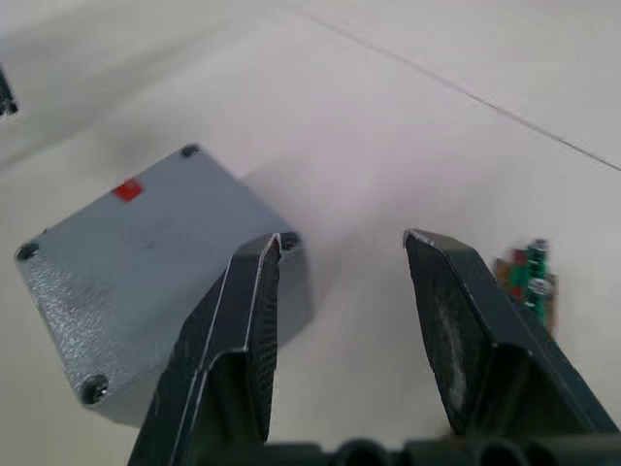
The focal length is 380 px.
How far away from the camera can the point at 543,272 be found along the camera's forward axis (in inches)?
6.45

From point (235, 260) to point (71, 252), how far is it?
8.8cm

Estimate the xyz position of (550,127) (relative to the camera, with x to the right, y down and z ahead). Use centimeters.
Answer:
(14.8, -6.4, 23.0)

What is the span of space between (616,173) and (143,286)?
24.0 centimetres

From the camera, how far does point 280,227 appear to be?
0.126 m

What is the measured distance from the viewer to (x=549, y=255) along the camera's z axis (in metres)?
0.172

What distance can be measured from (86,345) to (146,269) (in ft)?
0.091

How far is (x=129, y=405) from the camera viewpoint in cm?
10.8

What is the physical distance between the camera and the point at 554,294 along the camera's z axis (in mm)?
160

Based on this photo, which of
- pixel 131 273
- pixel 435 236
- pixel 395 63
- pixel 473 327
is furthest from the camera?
pixel 395 63

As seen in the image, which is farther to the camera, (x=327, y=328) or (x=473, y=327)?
(x=327, y=328)

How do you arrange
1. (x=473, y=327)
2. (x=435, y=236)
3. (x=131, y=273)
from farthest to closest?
1. (x=131, y=273)
2. (x=435, y=236)
3. (x=473, y=327)

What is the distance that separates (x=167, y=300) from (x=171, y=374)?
64 millimetres

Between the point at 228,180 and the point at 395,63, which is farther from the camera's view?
the point at 395,63

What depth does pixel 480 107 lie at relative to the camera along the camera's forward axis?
24.8cm

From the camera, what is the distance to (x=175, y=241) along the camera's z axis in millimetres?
130

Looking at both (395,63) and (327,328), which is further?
(395,63)

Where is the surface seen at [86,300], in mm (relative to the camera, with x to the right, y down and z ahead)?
(-72, 22, 119)

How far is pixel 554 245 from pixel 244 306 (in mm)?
167

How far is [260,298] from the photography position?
0.069 metres

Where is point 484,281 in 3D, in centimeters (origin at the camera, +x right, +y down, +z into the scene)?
(3.1, 0.9, 6.7)

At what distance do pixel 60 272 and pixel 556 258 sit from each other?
20.2 centimetres

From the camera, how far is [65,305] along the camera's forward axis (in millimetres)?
119
